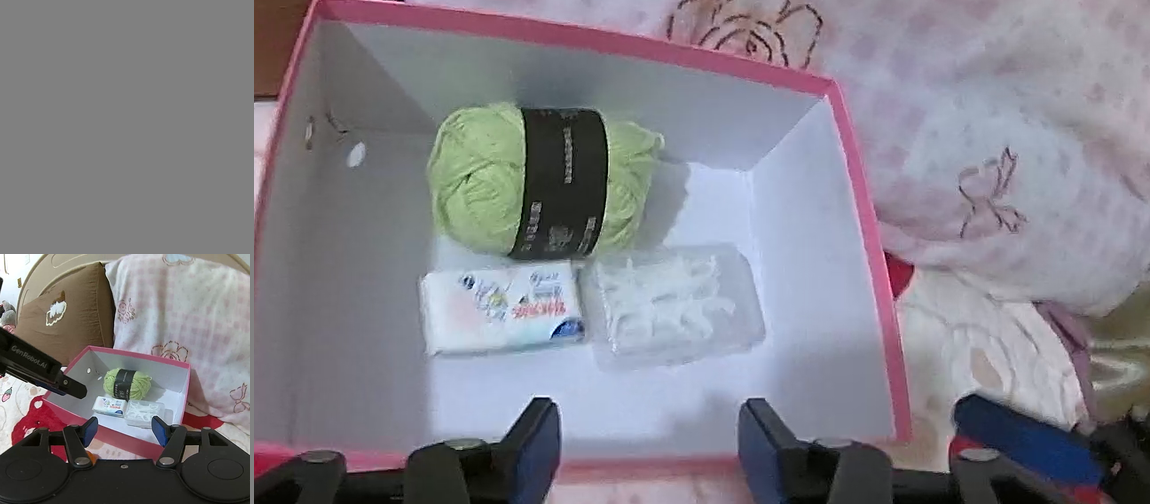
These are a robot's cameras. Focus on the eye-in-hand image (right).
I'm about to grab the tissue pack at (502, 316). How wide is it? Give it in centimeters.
approx. 4.2 centimeters
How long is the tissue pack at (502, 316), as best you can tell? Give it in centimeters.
approx. 8.1 centimeters
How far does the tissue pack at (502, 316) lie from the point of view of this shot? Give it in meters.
approx. 0.328 meters
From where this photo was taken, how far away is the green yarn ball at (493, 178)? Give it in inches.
approx. 12.1 inches
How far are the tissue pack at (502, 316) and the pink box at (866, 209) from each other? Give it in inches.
approx. 7.6 inches
